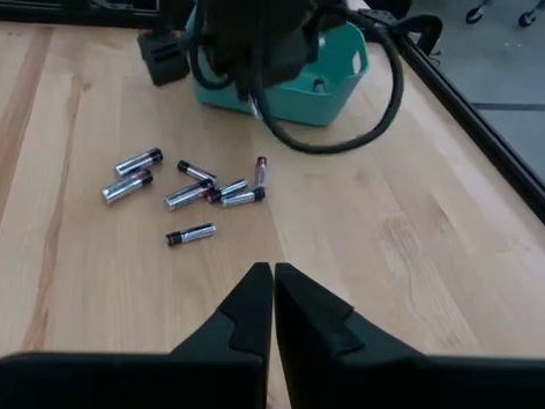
To wedge a folded napkin into the gap between the silver battery near (139, 179) and the silvery battery near (249, 196), which side of the silvery battery near (249, 196) should it go against, from the camera's view: right or left?
Answer:
Left.
Suppose the silver battery near (139, 179) were carried across to the other side of the gripper. Would the gripper then be to the right of it, as the camera sees it?
Answer:
No.
